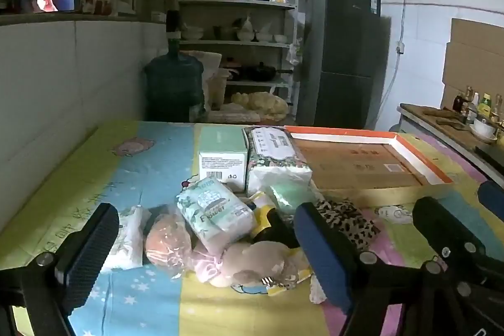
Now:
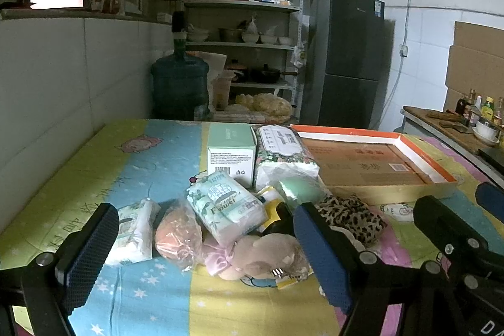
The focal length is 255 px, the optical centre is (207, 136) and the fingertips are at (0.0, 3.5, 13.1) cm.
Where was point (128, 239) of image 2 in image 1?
[119, 246]
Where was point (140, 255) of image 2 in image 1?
[130, 263]
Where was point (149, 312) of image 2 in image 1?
[139, 318]
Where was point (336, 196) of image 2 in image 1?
[329, 200]
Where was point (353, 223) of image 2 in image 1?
[344, 230]
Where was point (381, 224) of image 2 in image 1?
[374, 230]
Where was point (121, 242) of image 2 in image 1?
[113, 249]
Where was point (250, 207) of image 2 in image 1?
[239, 214]
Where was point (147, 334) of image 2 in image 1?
out of view
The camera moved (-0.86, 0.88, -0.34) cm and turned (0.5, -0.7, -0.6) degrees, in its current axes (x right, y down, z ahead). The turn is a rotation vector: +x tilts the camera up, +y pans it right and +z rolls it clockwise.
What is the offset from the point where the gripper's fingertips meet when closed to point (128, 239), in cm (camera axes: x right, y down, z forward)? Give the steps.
Match in image 1: (119, 246)
Lens distortion: too large to triangulate
Depth by eye ≈ 22.1 cm
Right of the camera ≈ -7.5 cm
Down from the camera ≈ 9.8 cm
Offset = (right, down, depth) − fingertips = (-7.5, 9.8, 22.1) − (0.0, 3.5, 13.1) = (-7.5, 6.3, 9.0) cm
Between the fingers? no
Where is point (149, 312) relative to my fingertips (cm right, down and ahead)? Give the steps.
Match in image 1: (139, 318)
Lens distortion: too large to triangulate
Depth by eye ≈ 18.1 cm
Right of the camera ≈ -5.1 cm
Down from the camera ≈ 15.5 cm
Offset = (right, down, depth) − fingertips = (-5.1, 15.5, 18.1) − (0.0, 3.5, 13.1) = (-5.1, 12.0, 5.0) cm
Between the fingers? no
